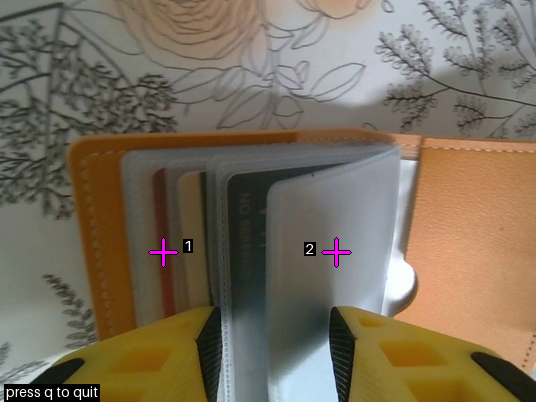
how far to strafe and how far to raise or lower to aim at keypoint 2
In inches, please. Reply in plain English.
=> 0.7 inches to the right and 0.6 inches up in the tool frame.
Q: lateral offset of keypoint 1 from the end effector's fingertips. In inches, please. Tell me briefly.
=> About 1.1 inches to the left.
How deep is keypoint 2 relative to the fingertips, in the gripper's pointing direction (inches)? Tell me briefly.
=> Around 0.5 inches forward.
